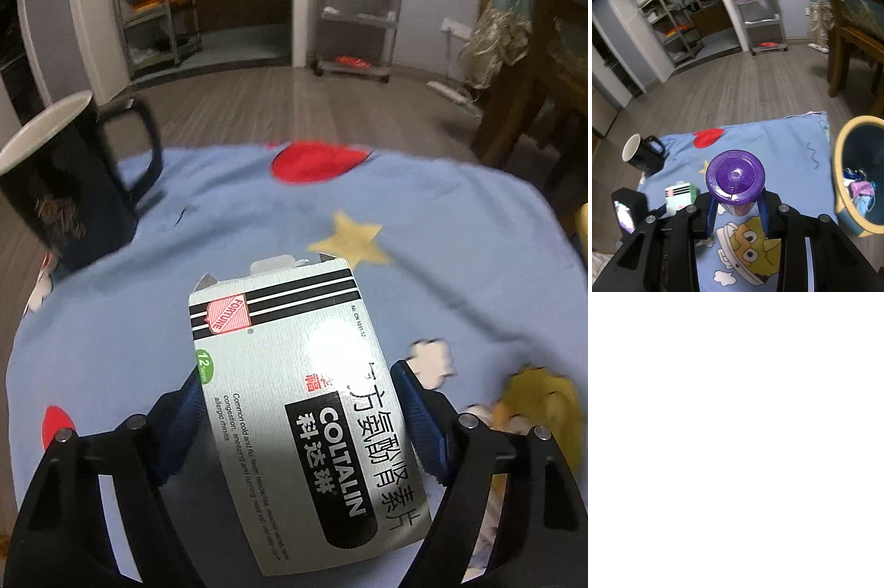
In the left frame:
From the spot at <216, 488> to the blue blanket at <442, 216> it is 24.1 centimetres.
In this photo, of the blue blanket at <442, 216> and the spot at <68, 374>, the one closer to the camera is the spot at <68, 374>.
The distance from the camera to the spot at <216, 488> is 10.9 centimetres.
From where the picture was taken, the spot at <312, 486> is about 7.6 centimetres away.
